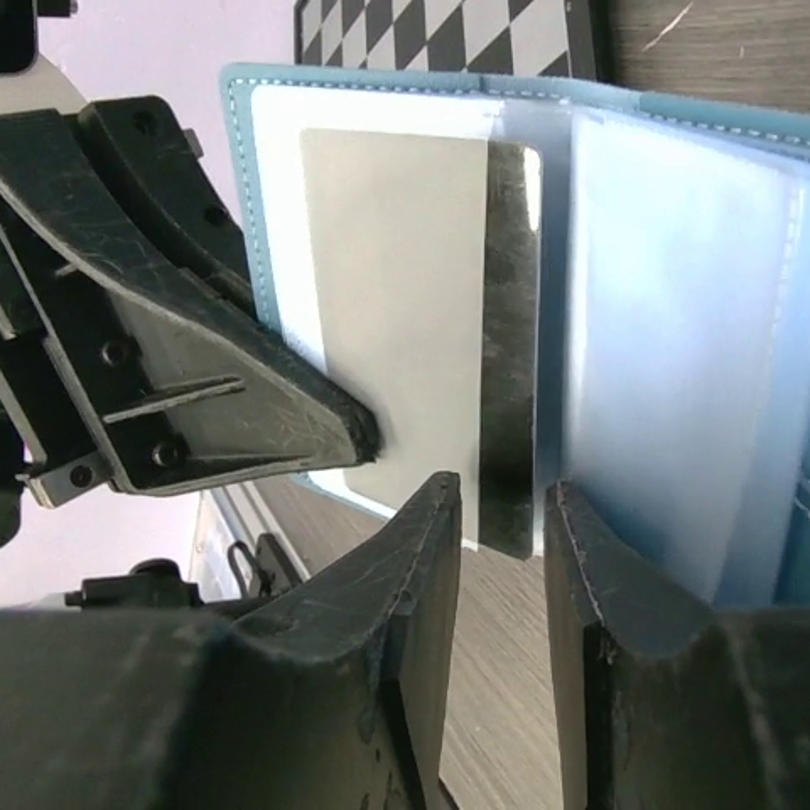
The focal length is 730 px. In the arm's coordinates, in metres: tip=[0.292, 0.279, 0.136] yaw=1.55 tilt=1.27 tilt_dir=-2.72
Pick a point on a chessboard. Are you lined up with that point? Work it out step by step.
Chessboard: at (523, 37)
Spot straight below the gripper: (500, 489)
Offset right in the picture ~ -0.109 m, after correcting for the viewing angle (in raw pixels, the point is right of the landing spot)
Offset up in the picture ~ 0.205 m
Picture right, in the arm's axes = (cos(yaw), sin(yaw)) = (cos(1.55), sin(1.55)) = (0.021, 1.000)
Picture up, in the arm's axes = (-sin(yaw), cos(yaw)) = (-1.000, 0.021)
Move = offset right * picture right + offset up * picture up = -0.109 * (0.021, 1.000) + 0.205 * (-1.000, 0.021) = (-0.207, -0.105) m
Goal = tip + move = (0.292, 0.279) + (-0.207, -0.105) = (0.085, 0.174) m
Length of the move = sqrt((-0.207)**2 + (-0.105)**2) = 0.232 m
Lined up (within 0.02 m)? 0.232 >= 0.02, so no
